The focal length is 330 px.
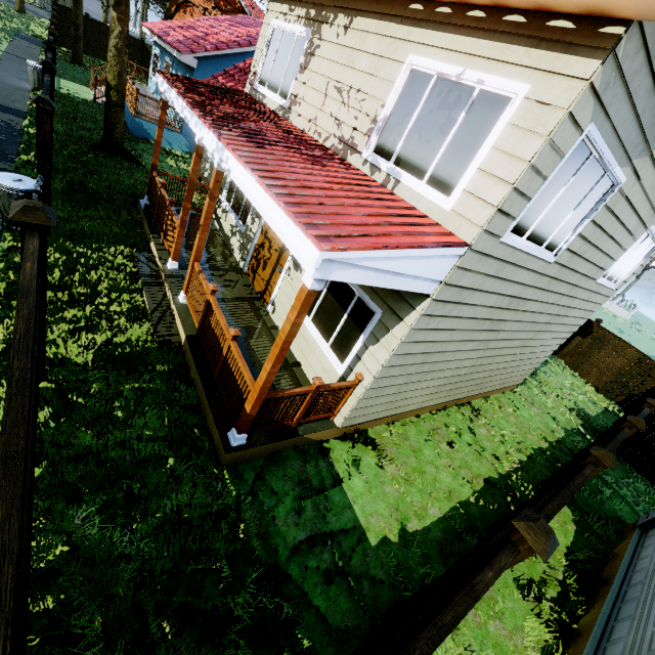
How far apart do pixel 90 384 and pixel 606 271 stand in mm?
10045

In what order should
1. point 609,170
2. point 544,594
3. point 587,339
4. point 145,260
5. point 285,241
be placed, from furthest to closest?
point 587,339 > point 145,260 > point 544,594 > point 609,170 > point 285,241

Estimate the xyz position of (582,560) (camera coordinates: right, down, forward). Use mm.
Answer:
(4833, 4407, 6199)

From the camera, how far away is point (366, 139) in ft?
17.0

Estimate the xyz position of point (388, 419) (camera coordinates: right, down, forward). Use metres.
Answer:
(1.24, 1.86, 6.66)

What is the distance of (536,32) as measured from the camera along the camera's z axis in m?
3.35

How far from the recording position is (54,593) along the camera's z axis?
2912 millimetres

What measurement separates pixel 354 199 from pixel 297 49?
509 cm

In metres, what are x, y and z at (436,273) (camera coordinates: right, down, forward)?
(1.31, -0.65, 3.94)

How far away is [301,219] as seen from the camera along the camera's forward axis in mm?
3096

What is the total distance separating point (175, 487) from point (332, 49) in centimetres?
745

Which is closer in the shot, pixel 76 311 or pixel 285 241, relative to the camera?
pixel 285 241

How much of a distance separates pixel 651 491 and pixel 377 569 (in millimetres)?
10135

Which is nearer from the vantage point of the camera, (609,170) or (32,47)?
(609,170)

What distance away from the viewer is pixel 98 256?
6.80 meters

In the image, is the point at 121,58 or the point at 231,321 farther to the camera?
the point at 121,58

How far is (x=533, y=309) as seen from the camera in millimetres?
6496

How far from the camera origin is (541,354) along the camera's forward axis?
9.52 meters

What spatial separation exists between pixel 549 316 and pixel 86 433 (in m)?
8.77

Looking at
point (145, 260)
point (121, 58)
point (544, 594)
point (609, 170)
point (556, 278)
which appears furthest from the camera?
point (121, 58)

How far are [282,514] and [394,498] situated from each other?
78.5 inches

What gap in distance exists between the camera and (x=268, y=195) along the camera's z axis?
11.4 feet

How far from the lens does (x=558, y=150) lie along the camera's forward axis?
350 cm
